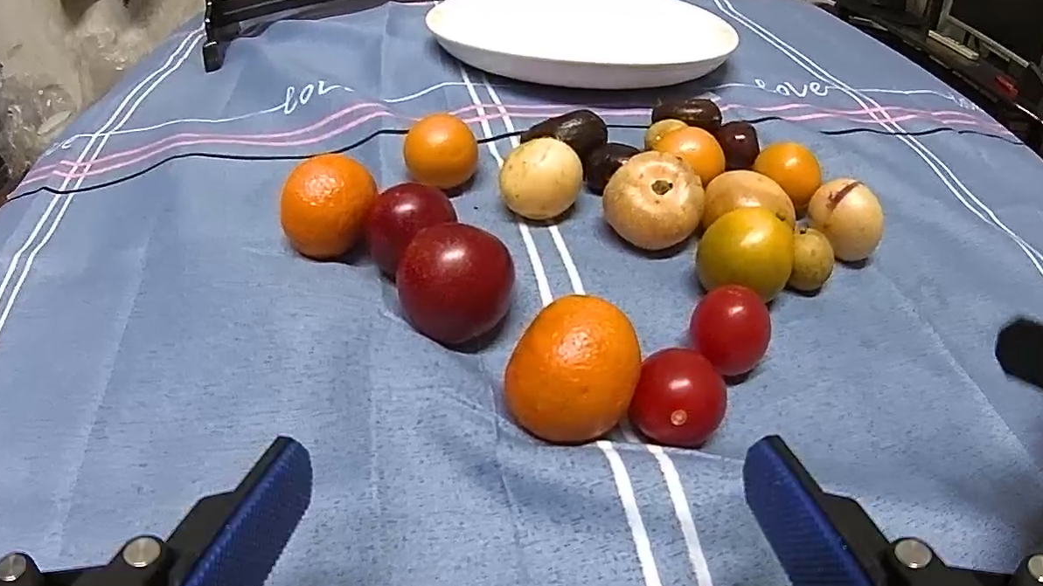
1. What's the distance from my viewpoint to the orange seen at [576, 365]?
Roughly 14.3 cm from the viewpoint.
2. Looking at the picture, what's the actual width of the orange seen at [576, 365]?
About 3.6 cm, judging by the image.
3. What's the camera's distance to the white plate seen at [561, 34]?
Around 44.4 cm.
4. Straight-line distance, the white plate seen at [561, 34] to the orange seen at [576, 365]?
Close to 38.9 cm.
